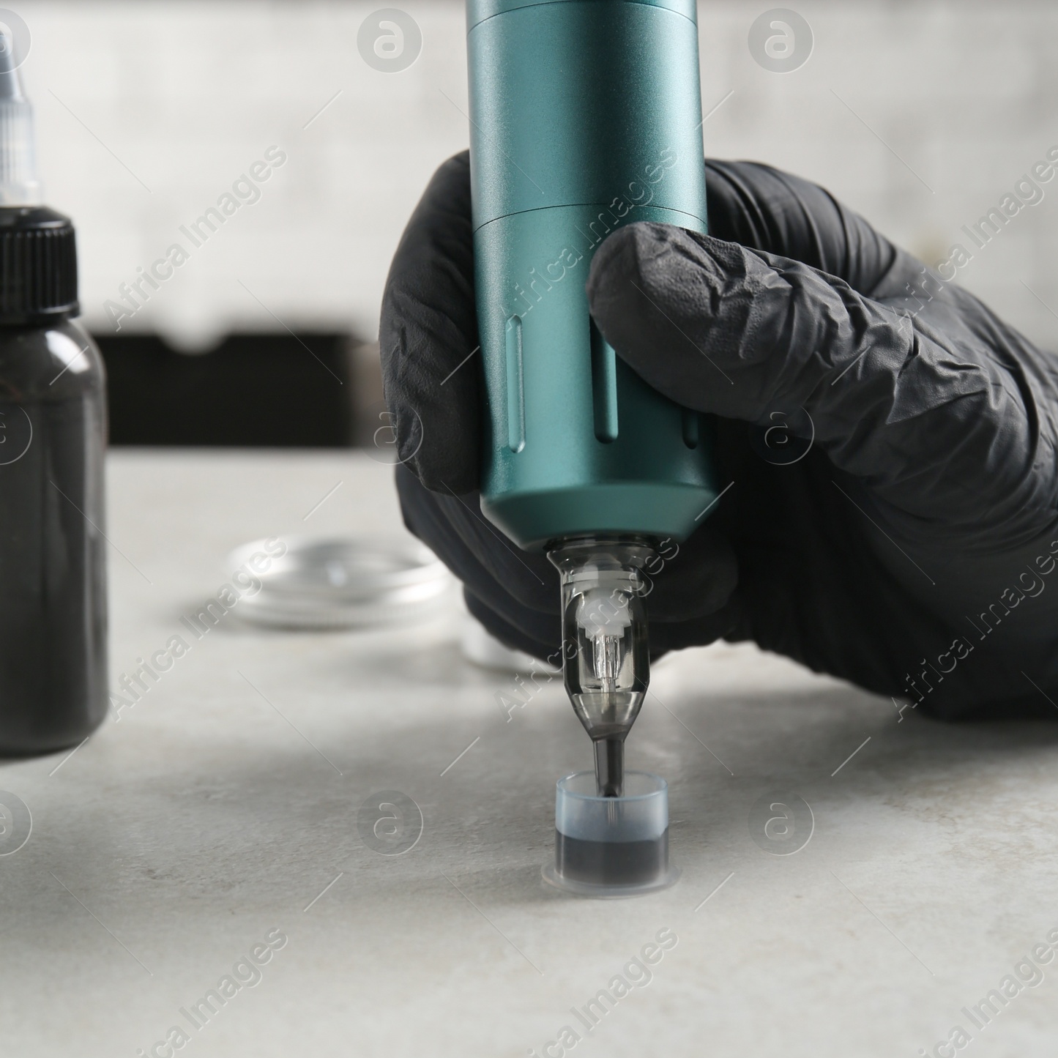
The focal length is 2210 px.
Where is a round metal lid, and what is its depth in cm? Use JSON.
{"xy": [341, 583], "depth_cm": 42.6}
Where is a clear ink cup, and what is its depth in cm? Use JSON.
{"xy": [610, 838], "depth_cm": 29.2}
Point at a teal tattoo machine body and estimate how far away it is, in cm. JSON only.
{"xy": [580, 54], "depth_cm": 29.0}
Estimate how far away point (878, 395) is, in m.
0.312
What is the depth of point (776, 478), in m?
0.362
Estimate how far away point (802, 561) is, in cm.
36.0
